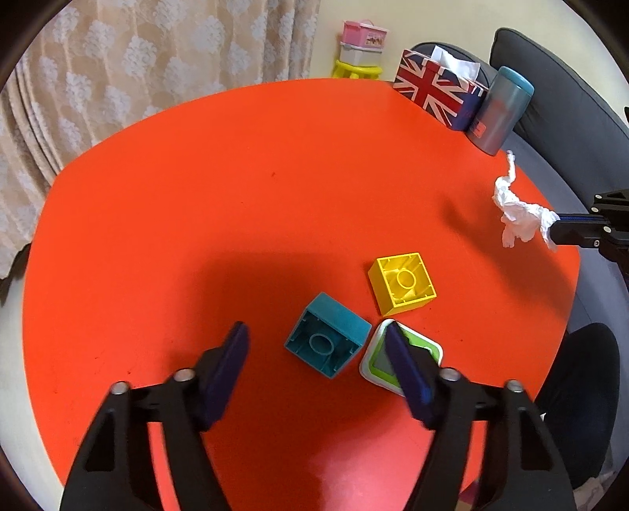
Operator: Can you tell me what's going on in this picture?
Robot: Robot grippers reach over a bright orange-red table holding toy blocks, a small green and white item, a tissue box and a tumbler, with one gripper at the right holding a crumpled white tissue.
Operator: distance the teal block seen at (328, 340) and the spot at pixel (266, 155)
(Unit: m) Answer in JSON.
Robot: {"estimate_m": 0.180}
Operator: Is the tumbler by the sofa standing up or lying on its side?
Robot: It is standing upright, though it looks tilted from this angle.
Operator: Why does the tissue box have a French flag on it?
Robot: It's actually a Union Jack design.
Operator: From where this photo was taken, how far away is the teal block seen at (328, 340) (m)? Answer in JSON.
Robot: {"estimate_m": 0.113}
